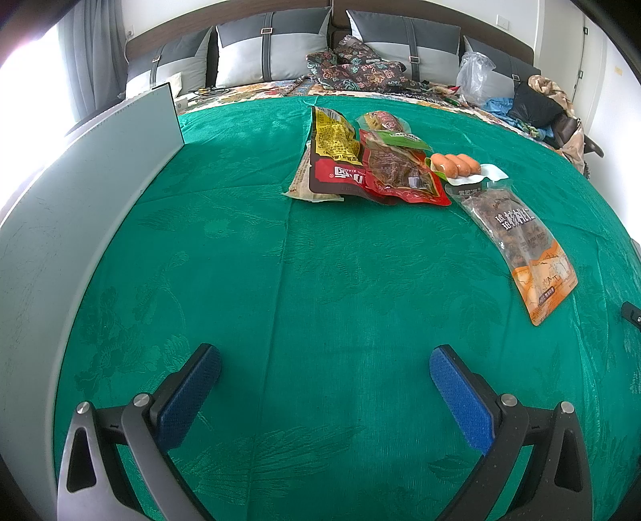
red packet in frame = Yes.
